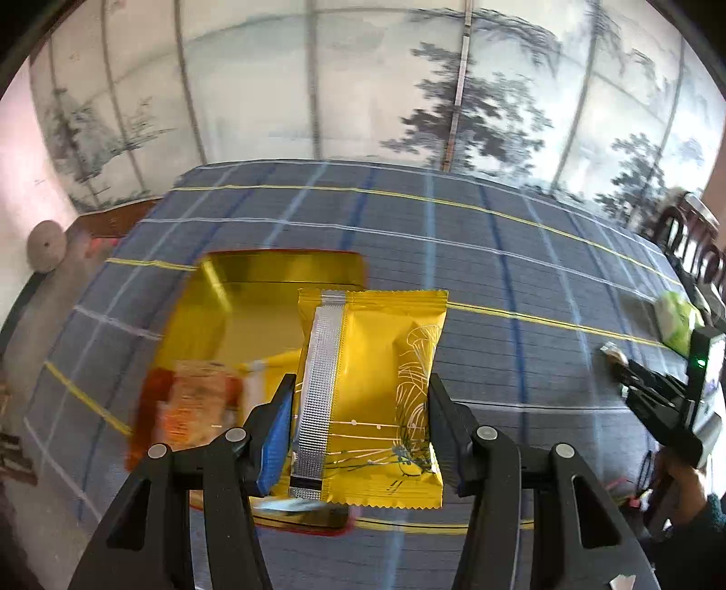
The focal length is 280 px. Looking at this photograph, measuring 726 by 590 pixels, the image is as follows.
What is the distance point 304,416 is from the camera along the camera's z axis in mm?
97

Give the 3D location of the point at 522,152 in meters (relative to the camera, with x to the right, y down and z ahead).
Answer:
(0.595, -0.578, 0.789)

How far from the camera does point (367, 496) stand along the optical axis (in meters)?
0.086

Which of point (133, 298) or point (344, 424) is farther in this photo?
point (133, 298)

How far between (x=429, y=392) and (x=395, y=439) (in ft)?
0.073

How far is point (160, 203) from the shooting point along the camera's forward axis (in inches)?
17.31

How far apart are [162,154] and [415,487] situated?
1.450 metres

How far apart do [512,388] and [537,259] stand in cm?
21.7

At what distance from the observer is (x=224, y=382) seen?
17.2cm

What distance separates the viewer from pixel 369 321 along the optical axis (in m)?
0.119

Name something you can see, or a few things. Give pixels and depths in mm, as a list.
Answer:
- yellow foil snack packet [377, 390]: 105 mm
- open gold-lined box [254, 291]: 292 mm
- orange snack packet [195, 400]: 155 mm

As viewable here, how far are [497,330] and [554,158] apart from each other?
100.0 centimetres

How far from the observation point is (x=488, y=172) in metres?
0.879

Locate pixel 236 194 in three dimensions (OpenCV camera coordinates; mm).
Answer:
(-225, -206, 436)

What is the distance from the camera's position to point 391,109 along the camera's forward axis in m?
0.759

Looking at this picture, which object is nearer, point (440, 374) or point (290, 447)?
point (290, 447)

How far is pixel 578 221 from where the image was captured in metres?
0.433

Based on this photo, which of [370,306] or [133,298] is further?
[133,298]
